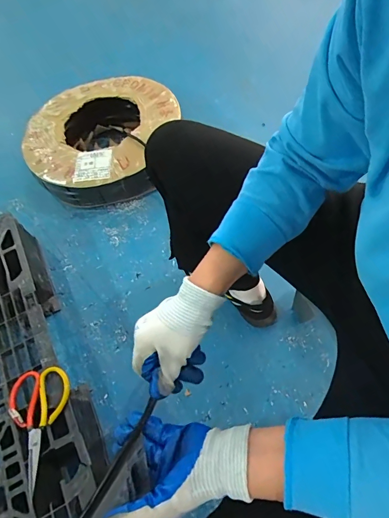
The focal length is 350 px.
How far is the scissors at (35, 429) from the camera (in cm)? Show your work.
Edges: (69, 381), (28, 494)
Physical size across the line of sight ≈ 22.0 cm
Size in the image = sqrt((69 - 28)^2 + (494 - 381)^2) = 120 px
Depth = focal length * physical size / size in the image = 350 * 22.0 / 120 = 64.2 cm
